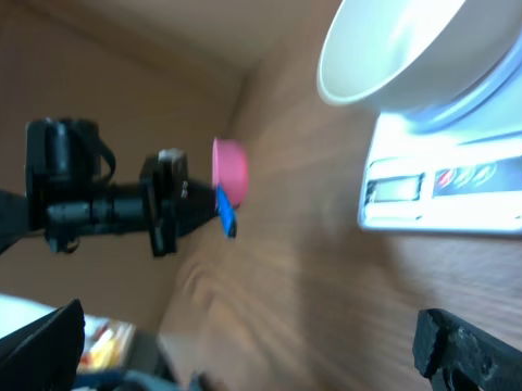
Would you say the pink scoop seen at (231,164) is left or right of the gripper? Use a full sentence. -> To reach the pink scoop seen at (231,164), the hand has to go left.
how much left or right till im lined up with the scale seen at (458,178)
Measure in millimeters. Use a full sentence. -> The lateral move that lines the hand up with the scale seen at (458,178) is 142 millimeters right.
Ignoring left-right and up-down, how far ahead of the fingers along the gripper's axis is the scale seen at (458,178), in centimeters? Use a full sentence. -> In the gripper's forward direction, the gap from the tips to the scale seen at (458,178) measures 15.9 centimeters.
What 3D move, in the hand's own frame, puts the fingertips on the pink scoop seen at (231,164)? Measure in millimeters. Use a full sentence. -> The fingertips will meet the pink scoop seen at (231,164) after a gripper-frame move of 26 millimeters left, 47 millimeters down and 261 millimeters forward.
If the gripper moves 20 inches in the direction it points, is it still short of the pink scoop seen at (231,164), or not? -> no
